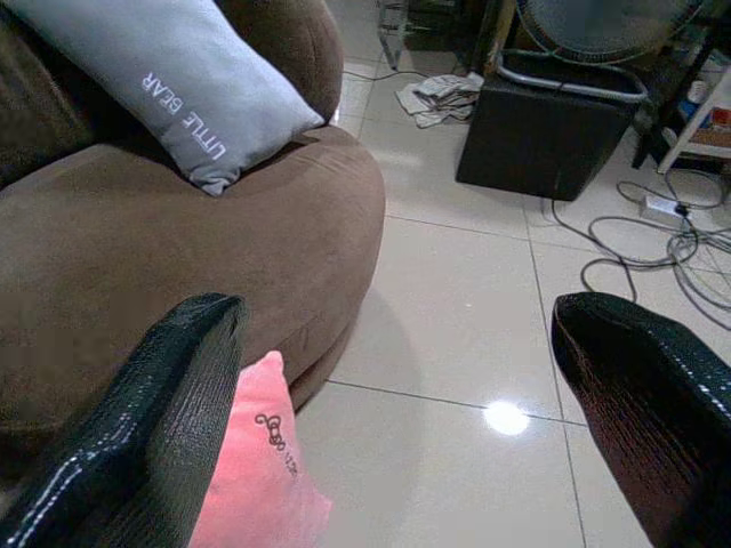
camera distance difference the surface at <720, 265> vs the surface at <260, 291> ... 26.4 inches
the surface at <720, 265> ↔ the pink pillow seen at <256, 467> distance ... 52.8 inches
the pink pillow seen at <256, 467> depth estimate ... 20.6 inches
